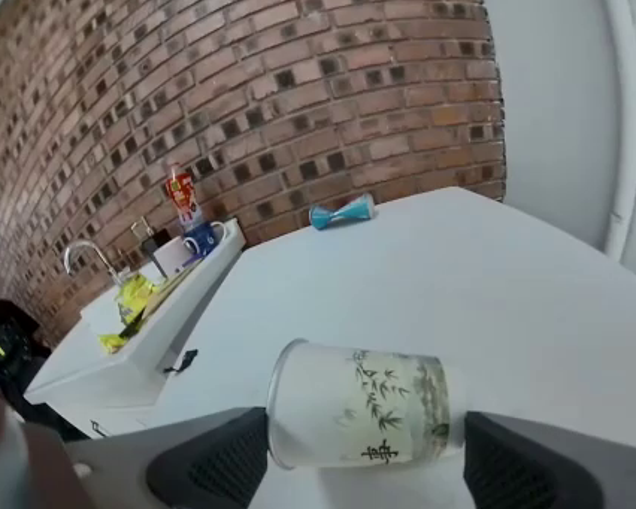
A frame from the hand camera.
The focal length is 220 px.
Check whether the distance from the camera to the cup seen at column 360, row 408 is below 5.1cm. no
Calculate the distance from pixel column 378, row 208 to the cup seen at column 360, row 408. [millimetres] approx. 526mm
